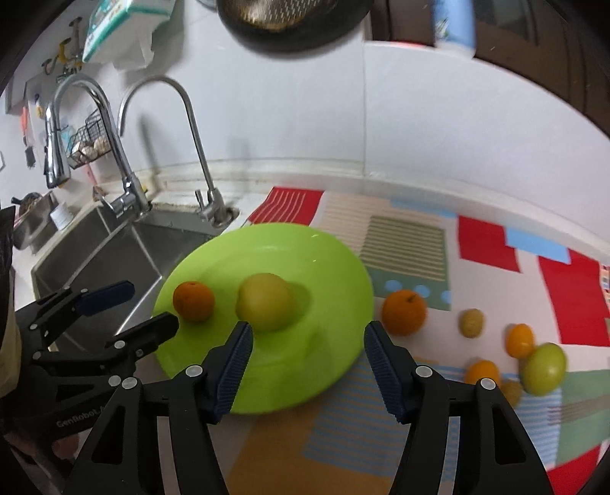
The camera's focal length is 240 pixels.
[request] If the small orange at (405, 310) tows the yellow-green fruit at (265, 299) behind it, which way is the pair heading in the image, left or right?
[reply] Right
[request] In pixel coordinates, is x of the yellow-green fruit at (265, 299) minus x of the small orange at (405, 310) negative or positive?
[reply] Negative
